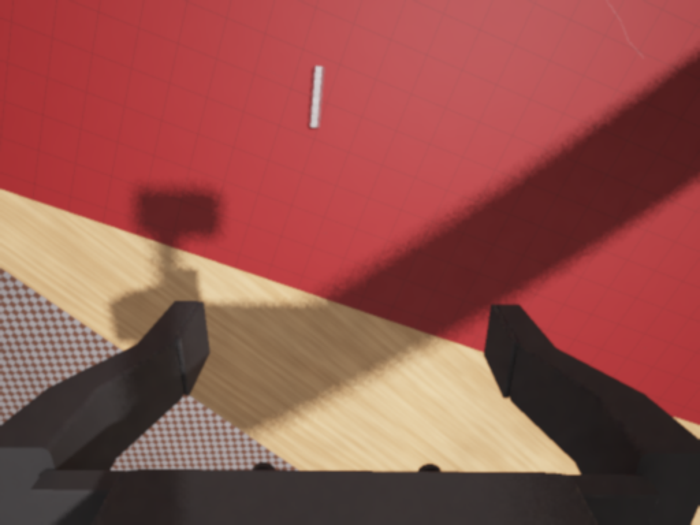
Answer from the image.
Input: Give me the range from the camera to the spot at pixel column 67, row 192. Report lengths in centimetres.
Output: About 26.5 cm.
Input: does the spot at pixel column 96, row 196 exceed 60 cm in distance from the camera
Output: no
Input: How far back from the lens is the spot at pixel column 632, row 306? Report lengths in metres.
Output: Depth: 0.293 m.
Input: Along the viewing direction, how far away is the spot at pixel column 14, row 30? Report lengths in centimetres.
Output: Maybe 23.3 cm.
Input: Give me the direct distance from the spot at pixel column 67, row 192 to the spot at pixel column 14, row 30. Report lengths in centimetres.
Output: ~8.3 cm
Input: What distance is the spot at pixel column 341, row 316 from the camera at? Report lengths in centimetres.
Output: Depth: 29.6 cm.
